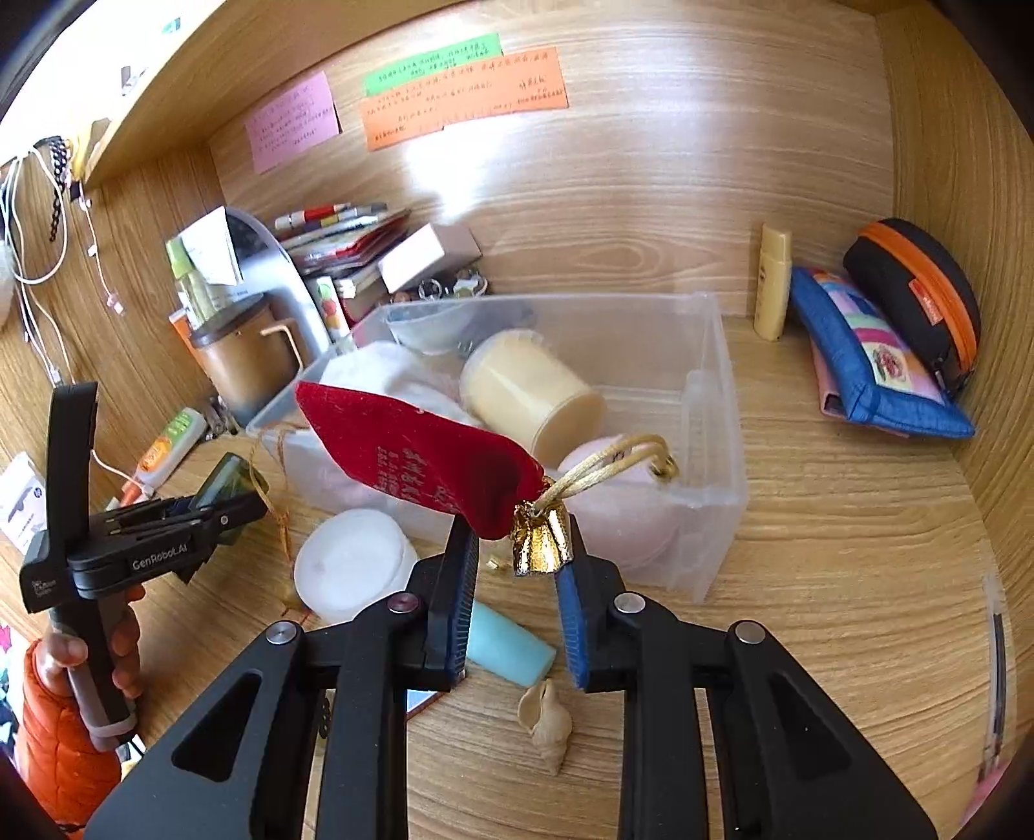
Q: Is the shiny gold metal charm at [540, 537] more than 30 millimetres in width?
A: no
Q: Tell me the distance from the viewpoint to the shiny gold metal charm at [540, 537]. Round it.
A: 10 centimetres
